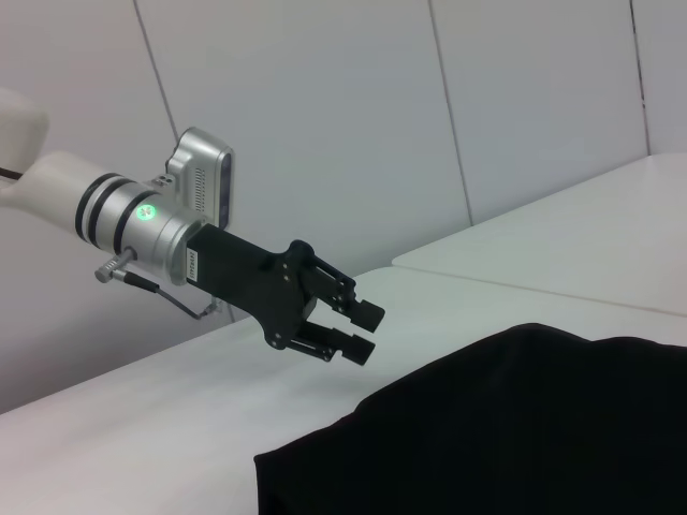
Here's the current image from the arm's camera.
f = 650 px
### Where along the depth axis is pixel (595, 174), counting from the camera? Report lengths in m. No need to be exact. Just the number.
1.10

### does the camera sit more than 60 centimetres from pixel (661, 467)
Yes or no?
no

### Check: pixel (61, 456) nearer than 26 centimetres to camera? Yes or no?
no

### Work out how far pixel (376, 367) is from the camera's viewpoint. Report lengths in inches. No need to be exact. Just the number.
22

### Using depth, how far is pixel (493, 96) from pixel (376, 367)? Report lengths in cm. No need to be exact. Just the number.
57

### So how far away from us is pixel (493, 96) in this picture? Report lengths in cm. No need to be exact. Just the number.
98

